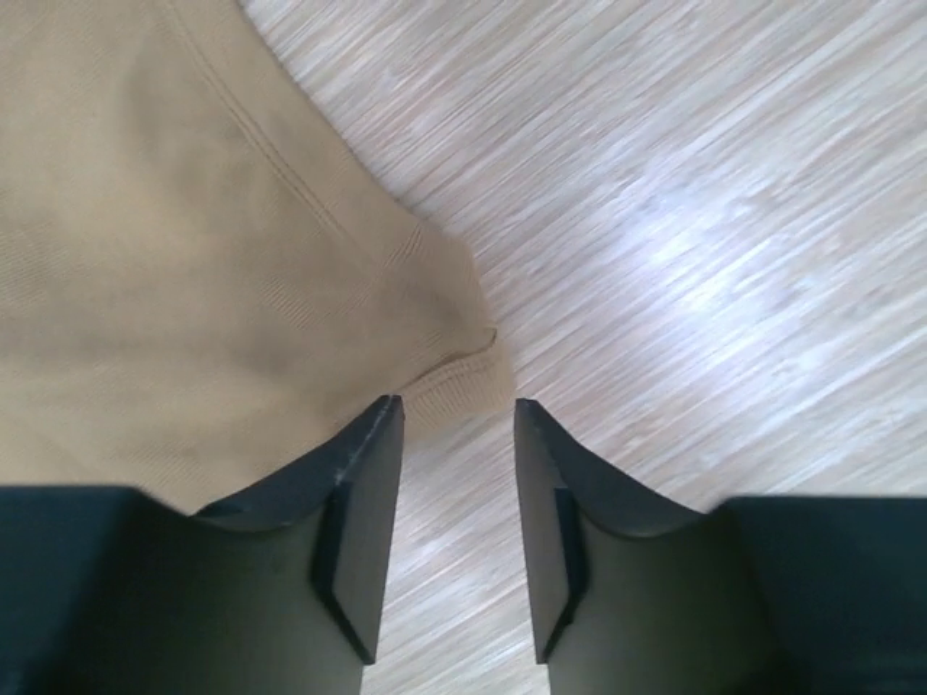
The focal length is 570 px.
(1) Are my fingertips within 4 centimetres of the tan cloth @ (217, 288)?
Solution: no
